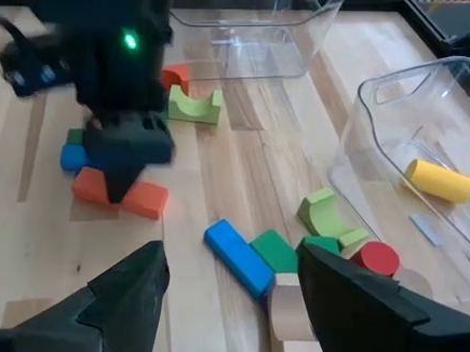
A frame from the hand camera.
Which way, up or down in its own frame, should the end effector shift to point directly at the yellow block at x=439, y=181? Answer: down
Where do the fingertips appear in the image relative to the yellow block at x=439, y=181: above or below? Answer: below
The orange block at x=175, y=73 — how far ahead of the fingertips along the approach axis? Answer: around 36.1 cm
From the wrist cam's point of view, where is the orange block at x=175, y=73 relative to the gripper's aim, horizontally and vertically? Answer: left by 4.4 cm; up by 4.7 cm
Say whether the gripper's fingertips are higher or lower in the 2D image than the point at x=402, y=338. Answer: higher
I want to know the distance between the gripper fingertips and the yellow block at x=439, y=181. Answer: around 35.0 cm
